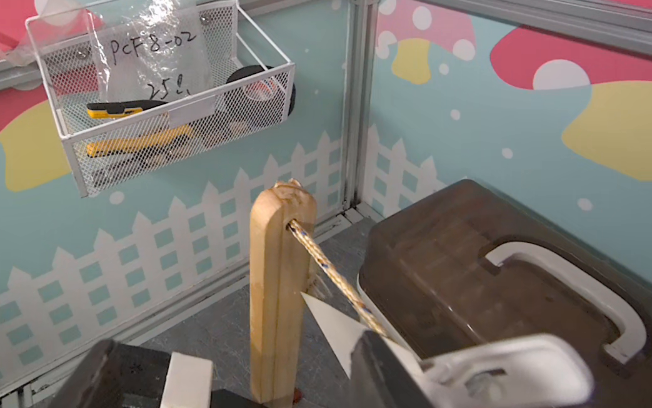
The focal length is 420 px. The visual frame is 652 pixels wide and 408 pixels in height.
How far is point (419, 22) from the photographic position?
24.79 inches

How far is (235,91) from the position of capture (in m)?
0.413

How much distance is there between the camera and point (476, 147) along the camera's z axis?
653 mm

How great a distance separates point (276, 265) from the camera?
19.6cm

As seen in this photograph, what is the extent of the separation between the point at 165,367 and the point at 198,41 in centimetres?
35.0

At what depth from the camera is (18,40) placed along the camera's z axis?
37.8 centimetres

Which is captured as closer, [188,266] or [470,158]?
[470,158]

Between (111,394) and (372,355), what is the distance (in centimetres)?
5.6

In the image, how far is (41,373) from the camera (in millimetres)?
611

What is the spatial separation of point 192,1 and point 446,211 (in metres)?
0.370

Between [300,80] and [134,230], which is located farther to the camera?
[300,80]

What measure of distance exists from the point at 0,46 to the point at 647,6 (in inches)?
25.27

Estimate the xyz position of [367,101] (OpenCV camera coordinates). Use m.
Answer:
(0.069, -0.173, 0.769)

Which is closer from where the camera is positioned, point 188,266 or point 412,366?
point 412,366

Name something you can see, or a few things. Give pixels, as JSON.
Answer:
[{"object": "white clothespin", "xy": [511, 374]}]

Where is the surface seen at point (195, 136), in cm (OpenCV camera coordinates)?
(-13.7, -6.5, 42.0)

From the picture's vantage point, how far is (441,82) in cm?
64.6

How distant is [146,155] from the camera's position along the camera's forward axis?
39.2cm
